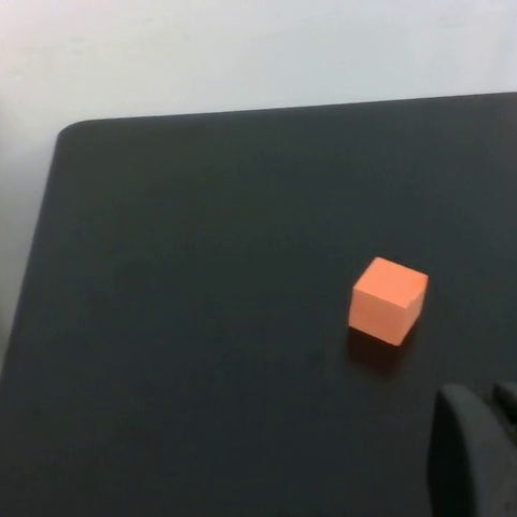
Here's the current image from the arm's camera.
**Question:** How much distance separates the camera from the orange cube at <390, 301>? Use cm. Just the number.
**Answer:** 41.7

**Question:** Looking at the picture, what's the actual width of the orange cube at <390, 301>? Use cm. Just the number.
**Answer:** 4.9

